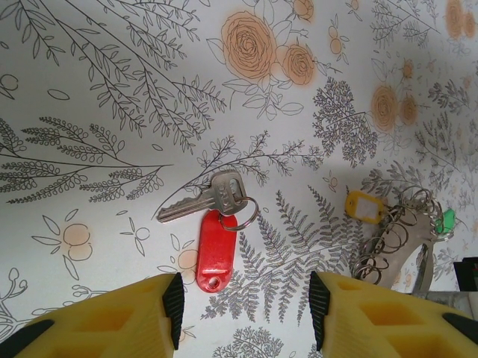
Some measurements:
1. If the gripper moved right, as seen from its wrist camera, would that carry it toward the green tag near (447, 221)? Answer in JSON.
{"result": "yes"}
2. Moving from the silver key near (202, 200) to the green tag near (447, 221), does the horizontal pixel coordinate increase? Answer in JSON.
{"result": "yes"}
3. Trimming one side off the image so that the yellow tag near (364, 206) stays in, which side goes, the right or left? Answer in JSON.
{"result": "left"}
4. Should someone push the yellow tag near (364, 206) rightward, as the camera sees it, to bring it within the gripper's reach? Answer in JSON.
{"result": "no"}
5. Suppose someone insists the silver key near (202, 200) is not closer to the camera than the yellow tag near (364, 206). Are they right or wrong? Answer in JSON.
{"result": "wrong"}
